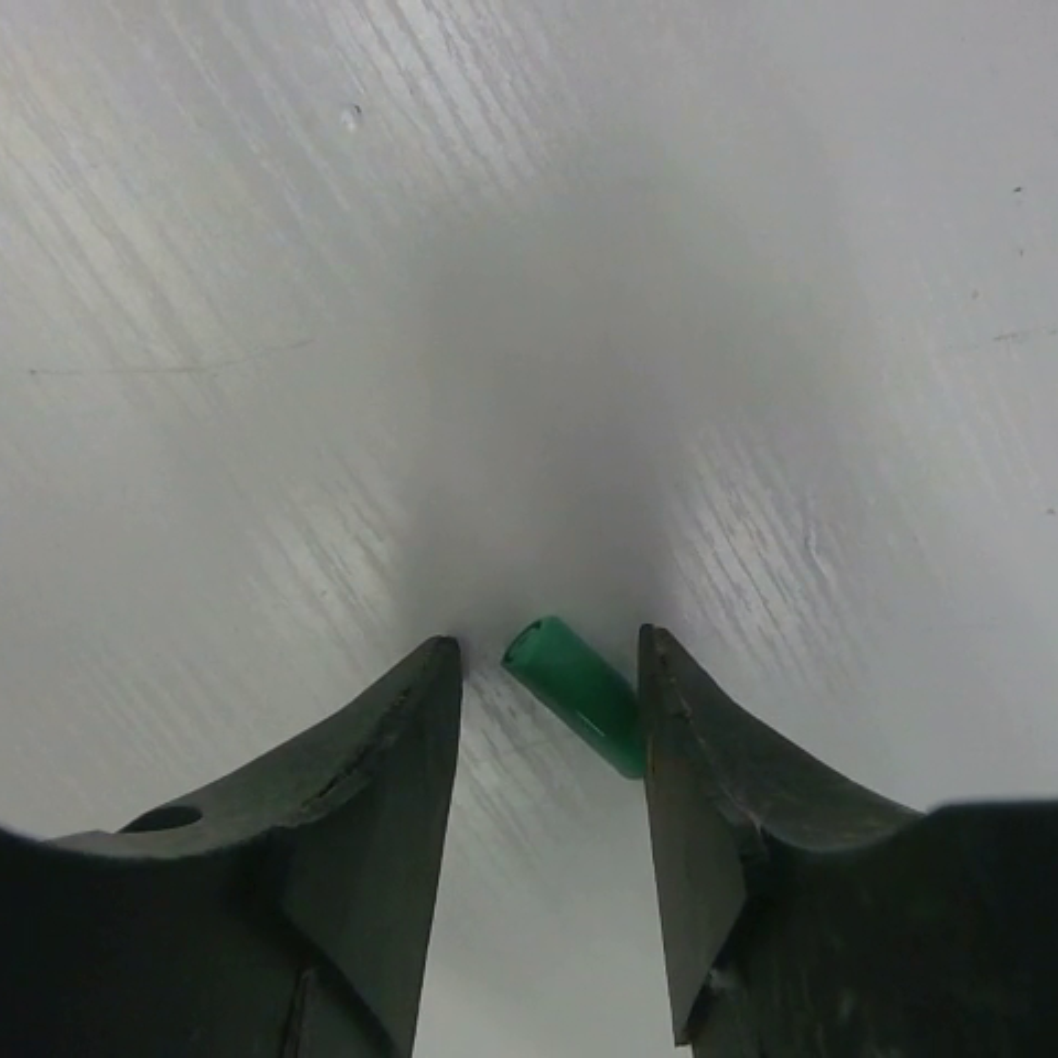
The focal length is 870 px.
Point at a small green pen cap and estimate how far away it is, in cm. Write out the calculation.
Pixel: (554, 662)
Endpoints: (564, 722), (613, 669)
Apparent span = √((613 - 564)² + (722 - 669)²) = 72 px
Physical span ≈ 1.2 cm
Depth = focal length × physical span / apparent span = 870 × 1.2 / 72 = 14.5 cm
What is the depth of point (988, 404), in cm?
13.7
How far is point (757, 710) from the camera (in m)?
0.156
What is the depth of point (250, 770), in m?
0.087
